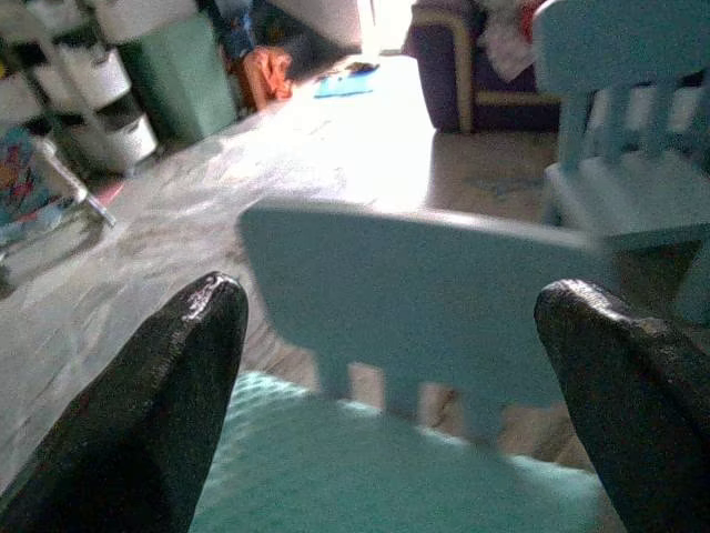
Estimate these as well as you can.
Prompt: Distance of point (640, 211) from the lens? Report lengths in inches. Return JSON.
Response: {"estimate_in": 36.1}

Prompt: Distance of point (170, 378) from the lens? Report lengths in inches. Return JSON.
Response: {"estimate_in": 2.6}

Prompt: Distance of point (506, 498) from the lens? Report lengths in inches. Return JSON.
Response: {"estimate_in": 16.2}

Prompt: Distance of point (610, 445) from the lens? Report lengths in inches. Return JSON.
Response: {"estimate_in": 3.1}

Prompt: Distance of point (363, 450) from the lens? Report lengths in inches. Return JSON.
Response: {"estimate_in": 18.2}

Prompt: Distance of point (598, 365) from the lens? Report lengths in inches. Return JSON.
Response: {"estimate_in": 3.2}

